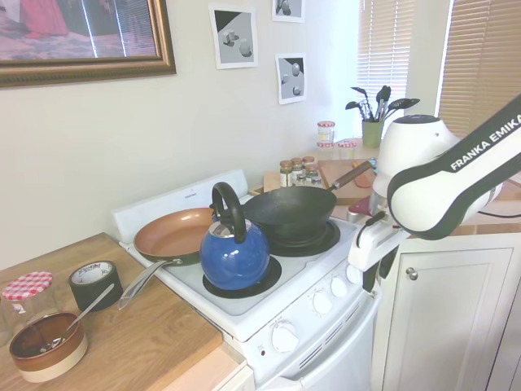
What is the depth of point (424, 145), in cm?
47.5
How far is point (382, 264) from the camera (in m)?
0.66
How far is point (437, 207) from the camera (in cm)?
38.4
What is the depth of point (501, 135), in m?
0.33
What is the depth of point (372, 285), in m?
0.64
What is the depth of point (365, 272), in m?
0.63
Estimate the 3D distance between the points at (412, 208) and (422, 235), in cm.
4.6
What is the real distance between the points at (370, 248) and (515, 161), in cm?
25.6
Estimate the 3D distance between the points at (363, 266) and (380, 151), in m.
0.20
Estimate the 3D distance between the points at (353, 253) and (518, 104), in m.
0.32
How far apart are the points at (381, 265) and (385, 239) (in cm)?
12.2
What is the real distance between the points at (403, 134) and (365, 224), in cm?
15.2
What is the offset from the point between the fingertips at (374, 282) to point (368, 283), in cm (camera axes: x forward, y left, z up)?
-2.4, 2.2, 0.5
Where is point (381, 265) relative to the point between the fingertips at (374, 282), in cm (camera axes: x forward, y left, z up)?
-0.1, -1.3, 3.4
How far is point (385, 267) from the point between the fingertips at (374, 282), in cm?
3.9
